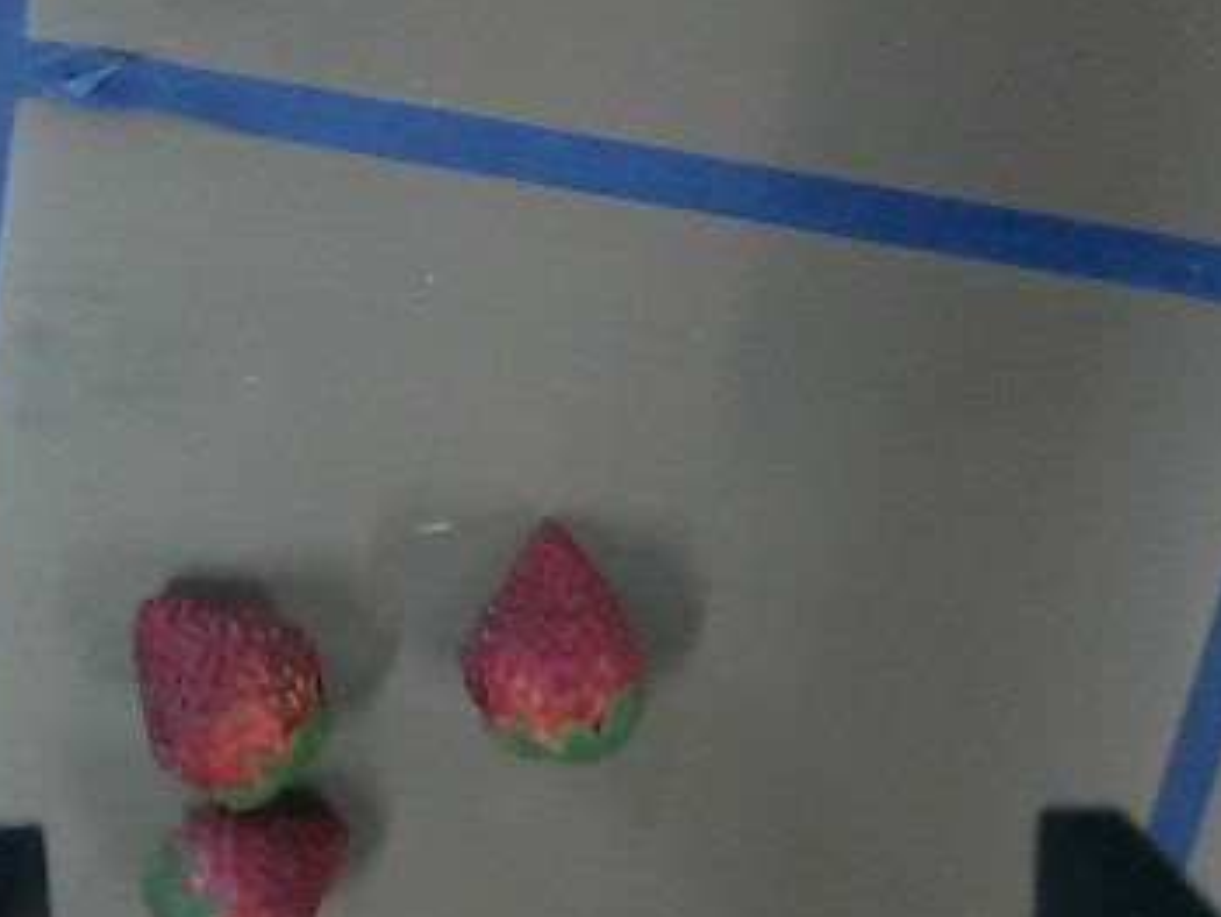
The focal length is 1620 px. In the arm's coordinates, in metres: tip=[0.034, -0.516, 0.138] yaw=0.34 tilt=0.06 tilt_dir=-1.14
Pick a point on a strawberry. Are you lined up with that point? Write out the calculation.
Strawberry: at (549, 657)
Where the gripper would land: (480, 469)
Gap right in the image ≈ 0.010 m
Gap up in the image ≈ -0.025 m
Image right, in the arm's axes = (cos(yaw), sin(yaw)) = (cos(0.34), sin(0.34)) = (0.943, 0.333)
Image up, in the arm's axes = (-sin(yaw), cos(yaw)) = (-0.333, 0.943)
Move = gap right × image right + gap up × image up = 0.010 × (0.943, 0.333) + (-0.025) × (-0.333, 0.943) = (0.018, -0.020) m
Target = tip + move = (0.034, -0.516) + (0.018, -0.020) = (0.052, -0.536) m
Distance to move = √(0.018² + (-0.020)²) = 0.027 m
Lined up (within 0.02 m)? 0.027 ≥ 0.02, so no
